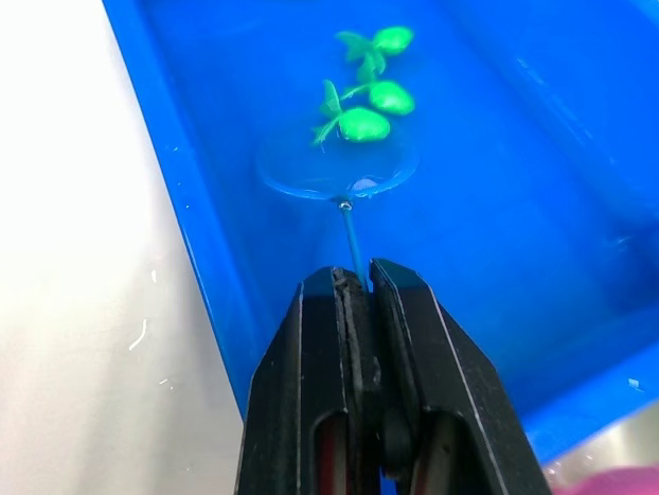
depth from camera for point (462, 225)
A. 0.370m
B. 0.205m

B.

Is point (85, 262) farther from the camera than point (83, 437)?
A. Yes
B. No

A.

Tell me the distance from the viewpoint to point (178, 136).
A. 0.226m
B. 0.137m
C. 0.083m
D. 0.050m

B.

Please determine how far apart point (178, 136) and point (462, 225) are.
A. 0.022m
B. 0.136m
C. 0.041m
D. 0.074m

B.

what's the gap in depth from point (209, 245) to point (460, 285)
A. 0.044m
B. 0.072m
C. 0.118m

B.

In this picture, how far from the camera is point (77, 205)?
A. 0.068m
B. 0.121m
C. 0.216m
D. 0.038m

C.

